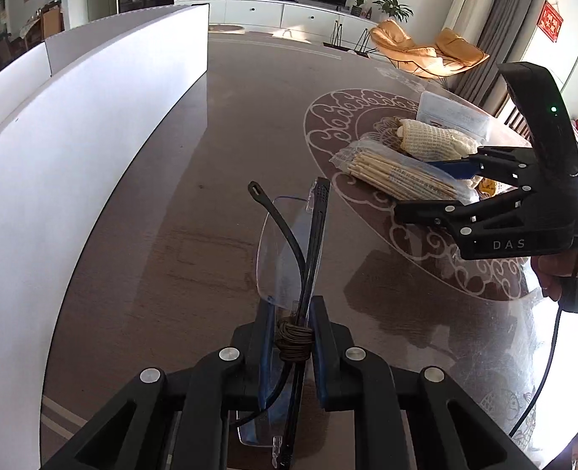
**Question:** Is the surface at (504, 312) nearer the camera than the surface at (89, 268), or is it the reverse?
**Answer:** The surface at (89, 268).

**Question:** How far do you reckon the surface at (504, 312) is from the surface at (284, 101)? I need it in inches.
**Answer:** 12.0 inches.

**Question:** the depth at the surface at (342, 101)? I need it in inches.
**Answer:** 11.3 inches.

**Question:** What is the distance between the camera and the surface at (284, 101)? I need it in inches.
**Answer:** 10.3 inches.

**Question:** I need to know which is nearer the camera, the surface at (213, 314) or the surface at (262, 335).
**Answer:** The surface at (262, 335).

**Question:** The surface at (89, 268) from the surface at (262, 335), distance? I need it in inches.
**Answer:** 4.9 inches.

